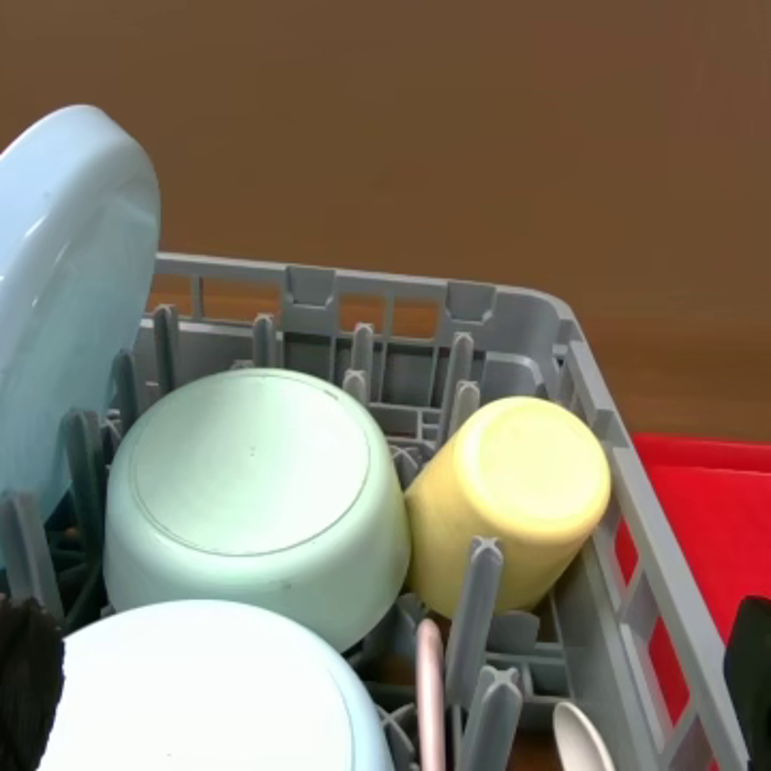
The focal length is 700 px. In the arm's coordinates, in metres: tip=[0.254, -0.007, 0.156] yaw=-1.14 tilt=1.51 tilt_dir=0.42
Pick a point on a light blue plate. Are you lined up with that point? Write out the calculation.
Light blue plate: pixel (20, 320)
Going straight down, the gripper lands: below the picture
Gap right in the picture ≈ -0.096 m
Gap up in the picture ≈ 0.097 m
Picture right, in the arm's axes = (cos(yaw), sin(yaw)) = (cos(-1.14), sin(-1.14)) = (0.418, -0.909)
Picture up, in the arm's axes = (-sin(yaw), cos(yaw)) = (0.909, 0.418)
Move = gap right × picture right + gap up × picture up = -0.096 × (0.418, -0.909) + 0.097 × (0.909, 0.418) = (0.048, 0.128) m
Target = tip + move = (0.254, -0.007) + (0.048, 0.128) = (0.302, 0.121) m
Distance to move = √(0.048² + 0.128²) = 0.137 m
Lined up (within 0.02 m)? 0.137 ≥ 0.02, so no
